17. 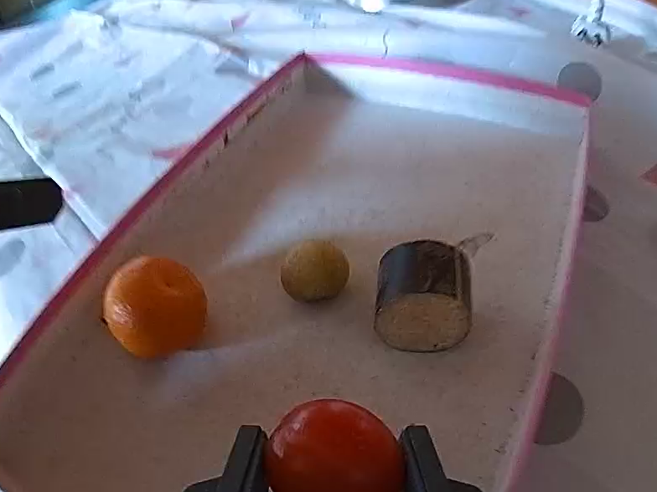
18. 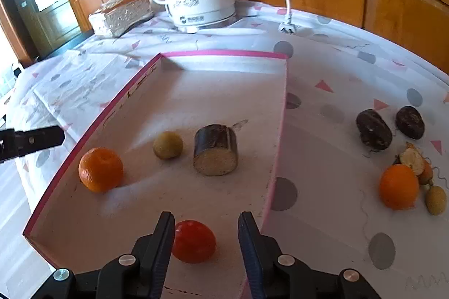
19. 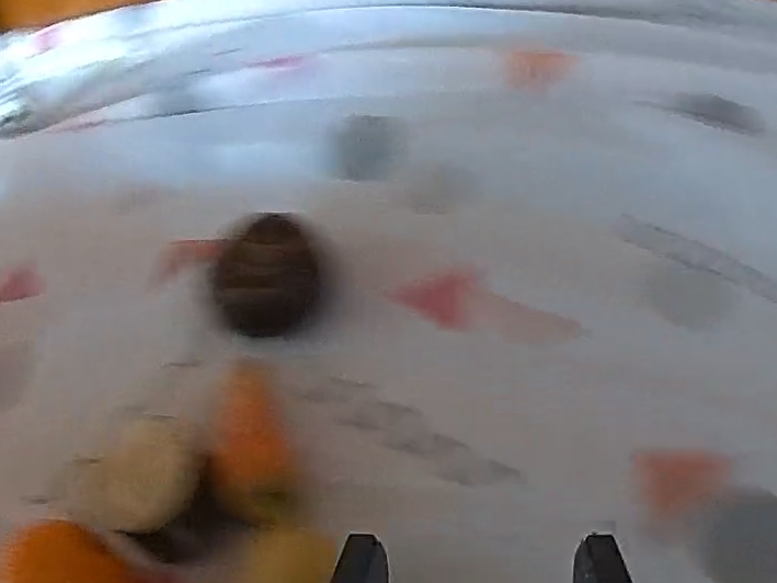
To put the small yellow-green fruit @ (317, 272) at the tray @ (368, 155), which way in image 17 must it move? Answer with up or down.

up

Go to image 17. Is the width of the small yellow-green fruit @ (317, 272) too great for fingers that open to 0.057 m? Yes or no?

No

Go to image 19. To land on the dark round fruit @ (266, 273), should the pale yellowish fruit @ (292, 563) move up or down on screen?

up

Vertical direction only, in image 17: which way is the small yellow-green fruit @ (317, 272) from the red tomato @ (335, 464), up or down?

up

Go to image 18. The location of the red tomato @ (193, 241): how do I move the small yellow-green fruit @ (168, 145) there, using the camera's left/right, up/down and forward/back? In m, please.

right 0.025, down 0.063, back 0.058

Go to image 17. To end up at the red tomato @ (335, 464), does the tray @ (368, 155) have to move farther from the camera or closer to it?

closer

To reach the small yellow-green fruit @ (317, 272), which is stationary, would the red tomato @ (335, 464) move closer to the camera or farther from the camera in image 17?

farther

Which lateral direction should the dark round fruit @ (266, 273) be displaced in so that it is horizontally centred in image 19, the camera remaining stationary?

right

